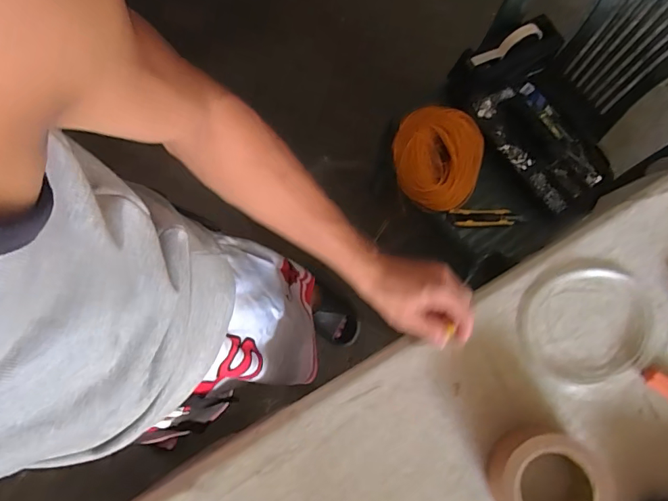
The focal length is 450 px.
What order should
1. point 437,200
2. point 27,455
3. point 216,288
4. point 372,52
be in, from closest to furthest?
point 27,455 < point 216,288 < point 437,200 < point 372,52

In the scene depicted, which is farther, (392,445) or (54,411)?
(392,445)

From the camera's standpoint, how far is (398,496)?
505 mm

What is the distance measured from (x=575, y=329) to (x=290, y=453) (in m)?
0.36

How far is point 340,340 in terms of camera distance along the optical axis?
4.114ft

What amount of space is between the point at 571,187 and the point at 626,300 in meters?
0.46

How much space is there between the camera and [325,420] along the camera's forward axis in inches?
20.44

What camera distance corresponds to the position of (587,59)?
88.8cm

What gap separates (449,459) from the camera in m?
0.51

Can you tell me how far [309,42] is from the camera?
1972 millimetres

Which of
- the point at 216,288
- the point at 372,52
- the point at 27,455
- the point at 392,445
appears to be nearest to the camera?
the point at 27,455

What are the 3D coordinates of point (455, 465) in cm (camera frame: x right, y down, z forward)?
(13.7, 24.1, 50.7)

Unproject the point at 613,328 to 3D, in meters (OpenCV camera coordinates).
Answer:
(0.329, 0.091, 0.525)

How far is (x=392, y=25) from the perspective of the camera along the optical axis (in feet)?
6.52

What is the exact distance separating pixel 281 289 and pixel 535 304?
0.32 metres

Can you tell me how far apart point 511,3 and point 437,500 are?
0.84m

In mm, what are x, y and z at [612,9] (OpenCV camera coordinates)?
(493, -426, 782)

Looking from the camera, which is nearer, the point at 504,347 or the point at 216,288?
the point at 216,288

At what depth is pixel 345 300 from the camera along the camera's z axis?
4.058ft

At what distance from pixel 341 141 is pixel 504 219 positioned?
0.97 m

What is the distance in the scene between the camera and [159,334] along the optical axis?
35.8cm

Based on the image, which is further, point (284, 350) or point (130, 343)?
point (284, 350)

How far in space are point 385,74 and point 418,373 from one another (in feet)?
5.73
